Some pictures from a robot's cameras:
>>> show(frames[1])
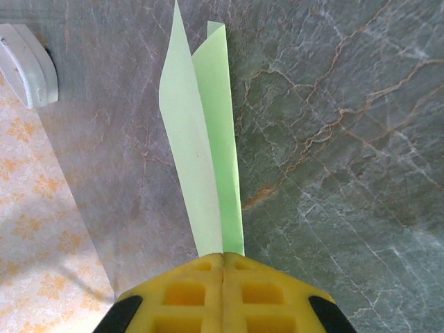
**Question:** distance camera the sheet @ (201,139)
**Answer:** roughly 15.4 cm

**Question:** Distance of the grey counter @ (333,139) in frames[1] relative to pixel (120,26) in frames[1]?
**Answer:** roughly 16.5 cm

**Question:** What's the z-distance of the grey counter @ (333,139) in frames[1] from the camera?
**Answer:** roughly 9.7 cm

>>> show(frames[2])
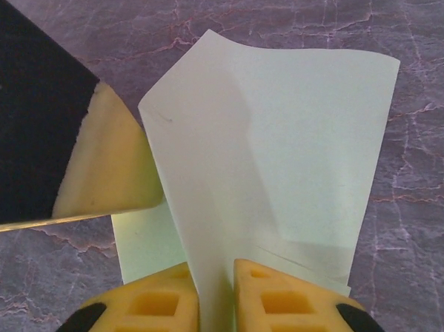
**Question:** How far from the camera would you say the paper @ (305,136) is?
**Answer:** roughly 12.1 cm

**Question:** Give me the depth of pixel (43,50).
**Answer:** roughly 6.7 cm

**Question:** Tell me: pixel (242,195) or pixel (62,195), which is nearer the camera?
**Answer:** pixel (62,195)

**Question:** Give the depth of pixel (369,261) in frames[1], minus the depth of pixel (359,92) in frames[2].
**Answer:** -2.4 cm

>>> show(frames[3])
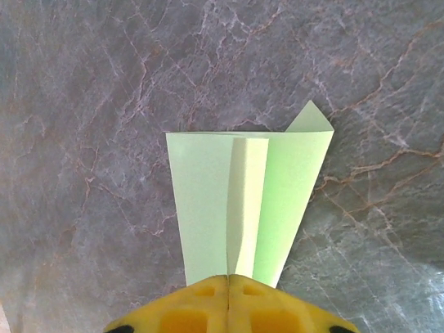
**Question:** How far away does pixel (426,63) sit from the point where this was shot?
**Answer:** roughly 8.2 cm

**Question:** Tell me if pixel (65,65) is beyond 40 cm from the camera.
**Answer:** no

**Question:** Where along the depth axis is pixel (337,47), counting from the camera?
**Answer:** roughly 9.6 cm

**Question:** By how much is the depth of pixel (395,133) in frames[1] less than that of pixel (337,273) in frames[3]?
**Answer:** 3.1 cm

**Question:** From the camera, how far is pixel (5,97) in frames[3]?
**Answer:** roughly 29.1 cm

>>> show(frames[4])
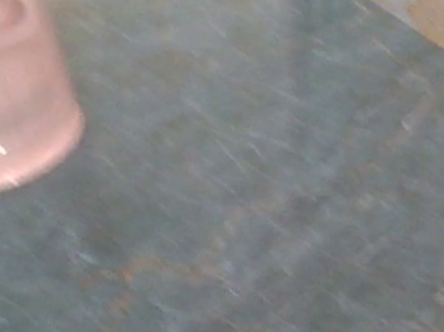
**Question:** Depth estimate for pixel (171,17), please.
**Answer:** roughly 41.8 cm

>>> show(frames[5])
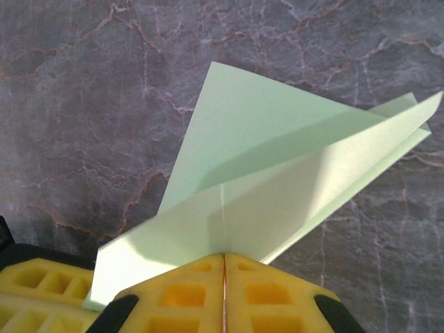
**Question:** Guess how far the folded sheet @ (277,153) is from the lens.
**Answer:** roughly 10.4 cm

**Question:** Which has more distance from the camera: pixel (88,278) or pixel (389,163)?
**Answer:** pixel (88,278)

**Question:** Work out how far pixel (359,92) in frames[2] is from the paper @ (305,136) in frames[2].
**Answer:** roughly 3.2 cm

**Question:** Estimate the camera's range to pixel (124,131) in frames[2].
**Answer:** roughly 8.0 cm

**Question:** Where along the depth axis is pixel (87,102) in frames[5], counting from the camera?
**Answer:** roughly 15.8 cm

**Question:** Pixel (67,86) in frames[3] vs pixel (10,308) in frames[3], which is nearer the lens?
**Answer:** pixel (67,86) in frames[3]

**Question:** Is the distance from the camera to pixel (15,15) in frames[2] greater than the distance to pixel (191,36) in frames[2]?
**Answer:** no

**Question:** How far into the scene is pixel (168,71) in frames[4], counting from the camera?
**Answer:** roughly 36.5 cm

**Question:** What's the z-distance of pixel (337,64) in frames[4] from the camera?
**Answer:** roughly 35.8 cm

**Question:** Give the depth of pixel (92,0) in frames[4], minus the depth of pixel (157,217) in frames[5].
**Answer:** 34.0 cm

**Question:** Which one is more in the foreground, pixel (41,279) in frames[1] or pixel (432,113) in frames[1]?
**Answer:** pixel (432,113) in frames[1]

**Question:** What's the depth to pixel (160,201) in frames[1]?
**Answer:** roughly 23.2 cm

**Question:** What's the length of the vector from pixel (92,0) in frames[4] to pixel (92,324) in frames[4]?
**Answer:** roughly 27.4 cm

